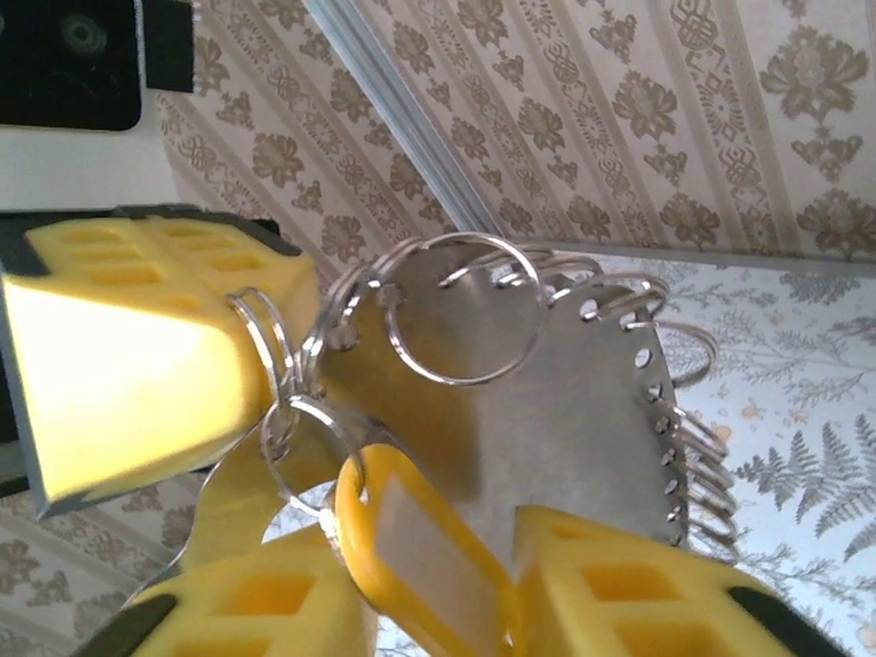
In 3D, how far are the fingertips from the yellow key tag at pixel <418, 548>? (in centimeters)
2.1 centimetres in a straight line.

